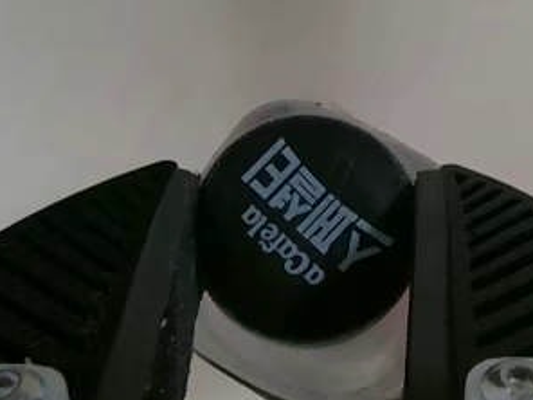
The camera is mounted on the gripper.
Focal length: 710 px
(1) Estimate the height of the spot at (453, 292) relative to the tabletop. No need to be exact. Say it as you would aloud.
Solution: Twenty-six centimetres
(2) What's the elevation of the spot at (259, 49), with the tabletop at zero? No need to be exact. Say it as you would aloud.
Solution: Zero centimetres
